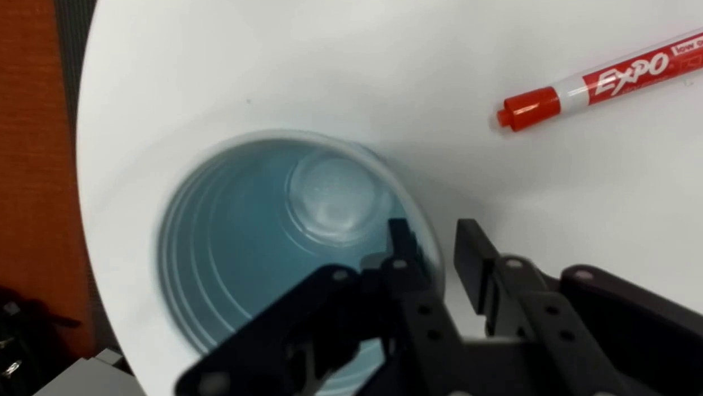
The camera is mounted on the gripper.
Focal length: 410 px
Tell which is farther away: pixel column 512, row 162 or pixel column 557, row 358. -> The farther one is pixel column 512, row 162.
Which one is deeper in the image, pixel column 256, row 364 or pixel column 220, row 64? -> The more distant is pixel column 220, row 64.
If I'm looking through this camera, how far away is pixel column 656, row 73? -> 7.5 inches or so.
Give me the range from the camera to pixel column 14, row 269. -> Close to 43.2 inches.
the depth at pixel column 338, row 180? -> 9.2 inches from the camera.
